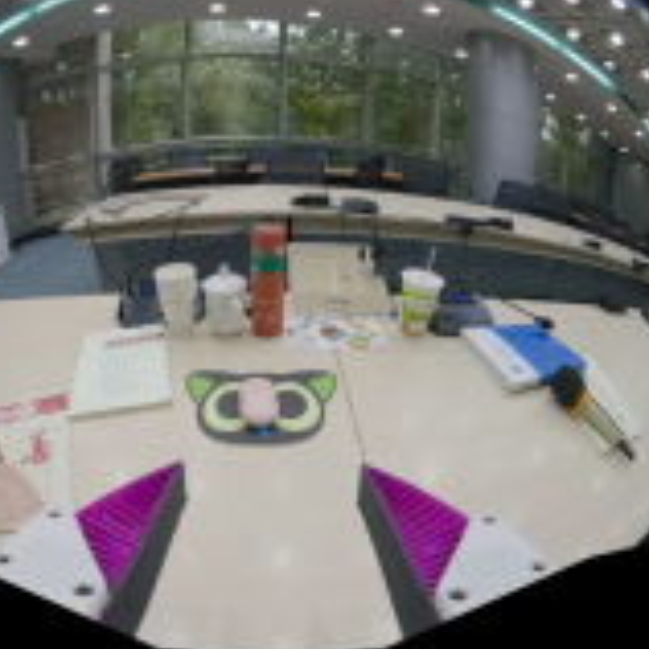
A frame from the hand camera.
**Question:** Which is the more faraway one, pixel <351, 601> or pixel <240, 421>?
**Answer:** pixel <240, 421>

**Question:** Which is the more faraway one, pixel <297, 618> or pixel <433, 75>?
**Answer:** pixel <433, 75>

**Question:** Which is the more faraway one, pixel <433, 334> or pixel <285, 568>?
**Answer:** pixel <433, 334>

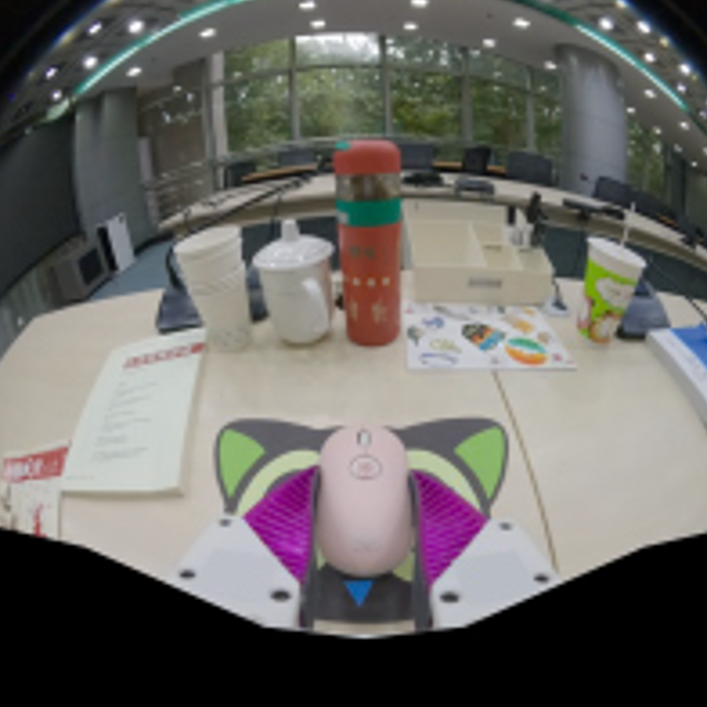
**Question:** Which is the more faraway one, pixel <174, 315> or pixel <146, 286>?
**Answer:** pixel <146, 286>

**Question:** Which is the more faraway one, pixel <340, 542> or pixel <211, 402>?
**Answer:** pixel <211, 402>

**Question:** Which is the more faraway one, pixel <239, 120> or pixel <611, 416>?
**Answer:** pixel <239, 120>

